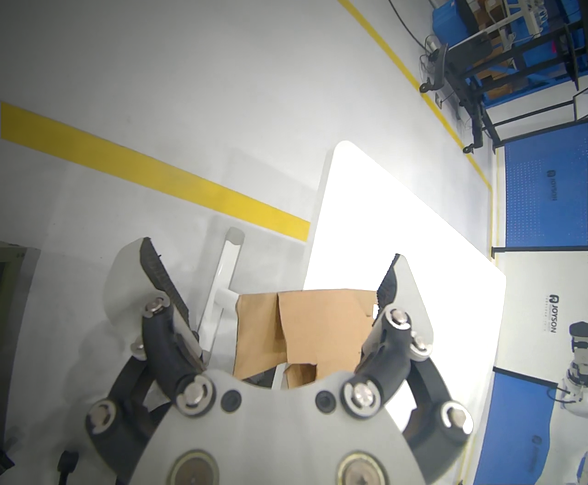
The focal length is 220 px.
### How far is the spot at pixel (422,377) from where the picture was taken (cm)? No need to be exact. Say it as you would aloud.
Seven centimetres.

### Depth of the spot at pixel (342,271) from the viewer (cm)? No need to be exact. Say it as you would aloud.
Twenty-nine centimetres.

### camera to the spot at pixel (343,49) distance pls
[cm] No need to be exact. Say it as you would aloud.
One hundred twenty-three centimetres.

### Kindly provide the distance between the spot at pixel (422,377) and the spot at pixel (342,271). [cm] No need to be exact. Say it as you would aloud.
Twenty-one centimetres.

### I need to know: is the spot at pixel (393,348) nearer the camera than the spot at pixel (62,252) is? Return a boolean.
True

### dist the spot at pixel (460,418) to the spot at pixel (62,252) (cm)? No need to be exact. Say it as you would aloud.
Eighty-four centimetres.

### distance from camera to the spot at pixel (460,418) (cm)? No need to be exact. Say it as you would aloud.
Six centimetres.

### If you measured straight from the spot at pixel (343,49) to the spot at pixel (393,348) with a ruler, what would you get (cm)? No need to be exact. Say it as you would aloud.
One hundred sixty-nine centimetres.

